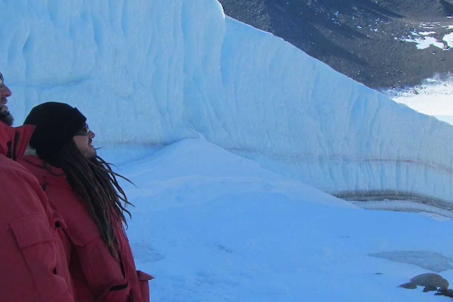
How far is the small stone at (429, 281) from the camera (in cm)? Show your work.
Edges: (409, 280), (449, 284)
Real size ~ 22.1 cm
Size in pixels = sqrt((449 - 409)**2 + (284 - 280)**2) = 40 px
Focal length ~ 680 px
Depth = focal length * real size / size in pixels = 680 * 22.1 / 40 = 375.7 cm
